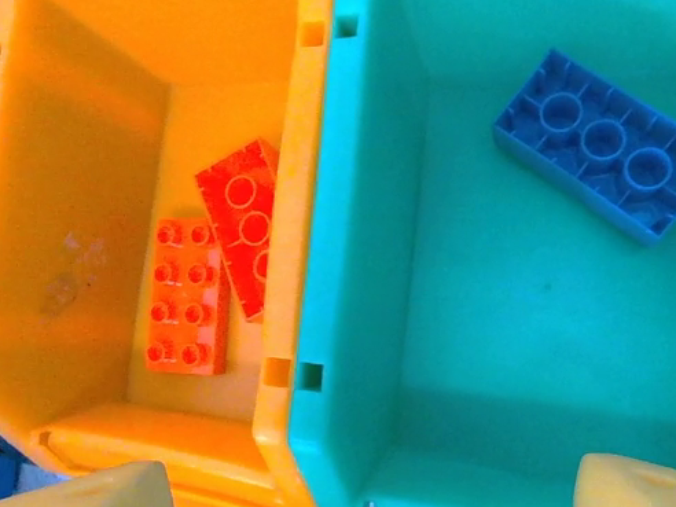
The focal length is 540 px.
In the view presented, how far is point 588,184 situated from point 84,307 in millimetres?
190

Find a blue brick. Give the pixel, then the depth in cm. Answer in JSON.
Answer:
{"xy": [609, 143], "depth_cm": 16.8}

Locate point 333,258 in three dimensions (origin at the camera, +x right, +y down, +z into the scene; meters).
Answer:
(-0.001, 0.001, 0.131)

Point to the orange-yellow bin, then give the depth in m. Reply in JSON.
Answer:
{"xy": [132, 116], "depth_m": 0.232}

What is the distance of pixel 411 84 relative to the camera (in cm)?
18.1

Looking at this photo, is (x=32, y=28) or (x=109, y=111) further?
(x=109, y=111)

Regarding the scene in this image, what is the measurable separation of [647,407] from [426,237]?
3.75 inches

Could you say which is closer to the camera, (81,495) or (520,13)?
(81,495)

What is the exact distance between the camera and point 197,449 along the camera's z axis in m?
0.179

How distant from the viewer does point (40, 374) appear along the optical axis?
195mm

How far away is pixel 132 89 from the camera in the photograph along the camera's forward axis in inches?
9.12

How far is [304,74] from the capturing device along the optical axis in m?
0.144

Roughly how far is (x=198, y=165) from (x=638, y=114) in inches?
6.81

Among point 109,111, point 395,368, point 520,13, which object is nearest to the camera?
point 520,13

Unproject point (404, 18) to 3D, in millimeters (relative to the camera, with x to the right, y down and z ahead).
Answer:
(21, -73, 168)

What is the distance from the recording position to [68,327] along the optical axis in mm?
206

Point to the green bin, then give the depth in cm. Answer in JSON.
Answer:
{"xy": [379, 363], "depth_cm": 16.5}

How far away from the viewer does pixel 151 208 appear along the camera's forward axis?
0.804 ft

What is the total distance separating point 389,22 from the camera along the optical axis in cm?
15.3

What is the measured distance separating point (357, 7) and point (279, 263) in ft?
0.225
